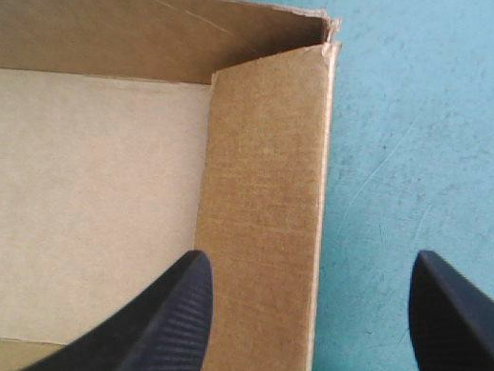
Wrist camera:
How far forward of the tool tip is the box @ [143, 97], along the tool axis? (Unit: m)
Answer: Around 0.214 m
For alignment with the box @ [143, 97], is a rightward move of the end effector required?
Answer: No
